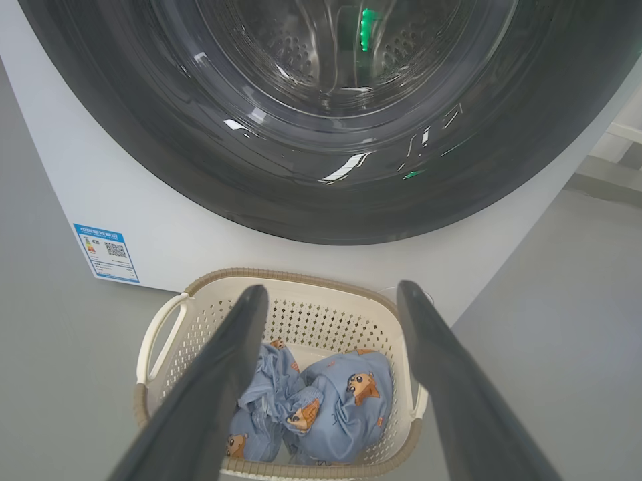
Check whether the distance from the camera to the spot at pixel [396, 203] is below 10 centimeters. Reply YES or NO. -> NO
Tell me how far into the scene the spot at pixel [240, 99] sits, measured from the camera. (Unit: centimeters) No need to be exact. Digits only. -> 33
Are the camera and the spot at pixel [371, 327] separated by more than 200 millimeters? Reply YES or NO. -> YES
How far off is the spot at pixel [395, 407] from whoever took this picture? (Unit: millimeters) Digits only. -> 385
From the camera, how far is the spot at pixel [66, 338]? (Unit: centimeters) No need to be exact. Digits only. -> 46
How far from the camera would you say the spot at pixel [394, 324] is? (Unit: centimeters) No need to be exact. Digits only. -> 43
